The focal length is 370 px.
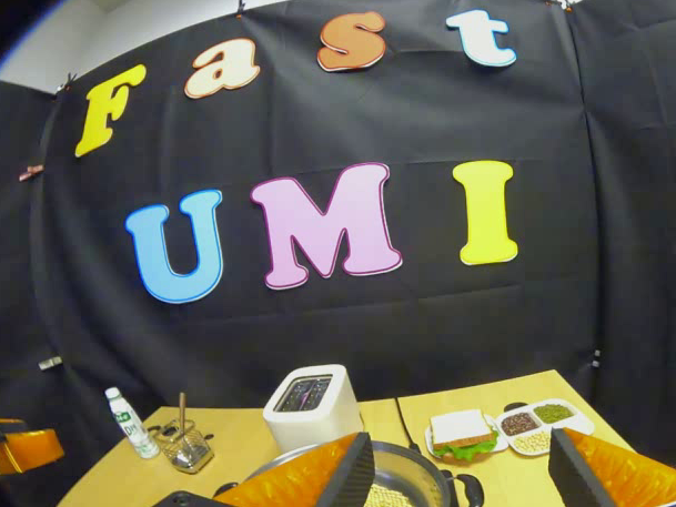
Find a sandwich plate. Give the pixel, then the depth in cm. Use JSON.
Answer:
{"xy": [460, 435], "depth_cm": 50.5}

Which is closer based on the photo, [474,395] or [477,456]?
[477,456]

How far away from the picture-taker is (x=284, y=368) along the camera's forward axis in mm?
985

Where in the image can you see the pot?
[413,473]

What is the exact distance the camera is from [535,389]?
0.650m

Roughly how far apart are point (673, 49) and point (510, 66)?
491mm

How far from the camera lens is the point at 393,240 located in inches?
36.24

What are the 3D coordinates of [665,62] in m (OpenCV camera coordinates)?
(0.716, -0.588, 0.459)

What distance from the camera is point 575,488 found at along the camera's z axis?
0.072 m

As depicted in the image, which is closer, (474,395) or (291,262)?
(474,395)

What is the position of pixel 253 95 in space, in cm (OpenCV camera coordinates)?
(-28.6, -51.3, 93.0)

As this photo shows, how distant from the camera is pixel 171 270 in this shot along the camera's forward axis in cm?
97.8

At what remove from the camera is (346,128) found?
2.983 ft

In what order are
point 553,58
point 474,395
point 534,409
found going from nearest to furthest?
point 534,409
point 474,395
point 553,58

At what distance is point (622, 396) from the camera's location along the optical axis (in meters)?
0.774

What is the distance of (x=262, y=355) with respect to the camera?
0.988 m

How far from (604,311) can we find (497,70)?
0.922 meters

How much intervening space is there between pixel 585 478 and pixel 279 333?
96.0 cm

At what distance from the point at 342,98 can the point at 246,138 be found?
28.9 cm
